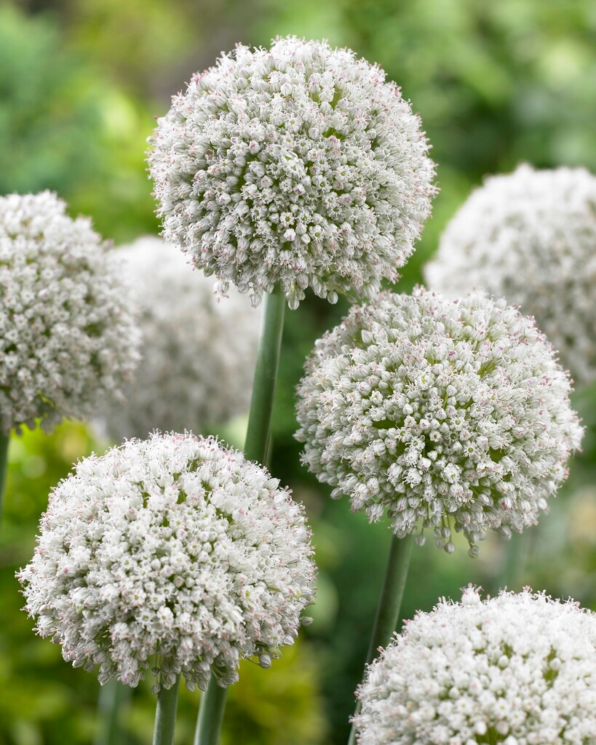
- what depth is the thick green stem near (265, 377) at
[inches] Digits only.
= 19.4
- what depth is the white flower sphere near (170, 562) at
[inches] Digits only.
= 17.1
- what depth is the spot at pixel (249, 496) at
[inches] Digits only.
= 18.0
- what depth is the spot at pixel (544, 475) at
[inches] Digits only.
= 18.9
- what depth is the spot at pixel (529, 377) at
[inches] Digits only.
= 19.0
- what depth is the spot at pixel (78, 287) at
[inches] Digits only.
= 21.0
